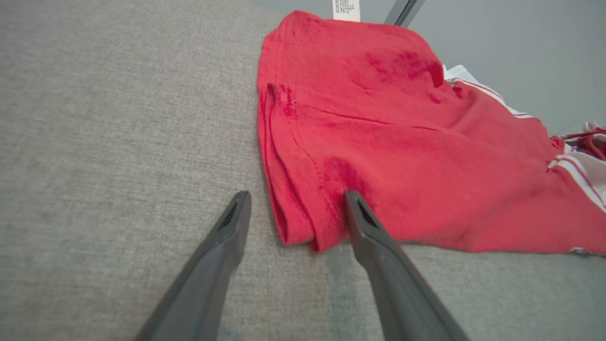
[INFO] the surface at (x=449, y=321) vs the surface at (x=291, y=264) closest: the surface at (x=449, y=321)
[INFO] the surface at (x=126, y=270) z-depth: 75 mm
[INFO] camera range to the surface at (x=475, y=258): 130 mm
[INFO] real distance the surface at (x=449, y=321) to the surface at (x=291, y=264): 56 mm
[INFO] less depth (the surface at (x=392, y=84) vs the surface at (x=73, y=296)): the surface at (x=73, y=296)
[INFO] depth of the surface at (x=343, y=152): 125 mm
